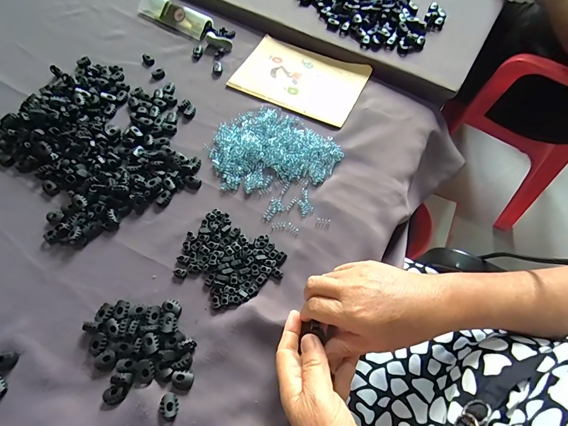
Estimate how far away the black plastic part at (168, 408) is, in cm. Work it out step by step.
Endpoints: (168, 392), (168, 421)
Physical size ≈ 2.8 cm
Size in the image = 421 − 392 = 29 px
Focal length ≈ 340 px
Distance from the camera = focal length × physical size / size in the image = 340 × 2.8 / 29 = 32.8 cm
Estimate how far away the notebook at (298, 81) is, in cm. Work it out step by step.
Endpoints: (247, 57), (358, 98)
Physical size ≈ 20.0 cm
Size in the image = √((358 − 247)² + (98 − 57)²) = 118 px
Distance from the camera = focal length × physical size / size in the image = 340 × 20.0 / 118 = 57.6 cm
